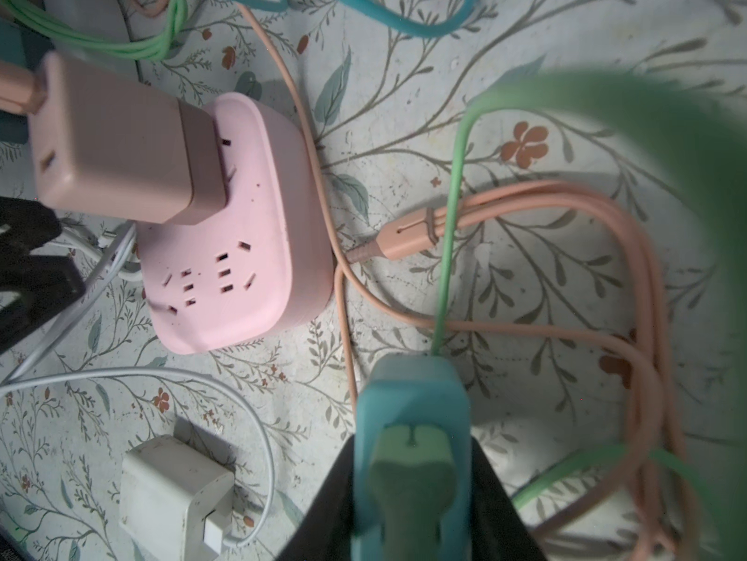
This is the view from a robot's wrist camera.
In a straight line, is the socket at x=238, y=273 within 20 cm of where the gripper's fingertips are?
yes

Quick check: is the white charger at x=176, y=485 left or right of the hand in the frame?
left

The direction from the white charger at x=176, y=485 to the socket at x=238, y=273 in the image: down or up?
up

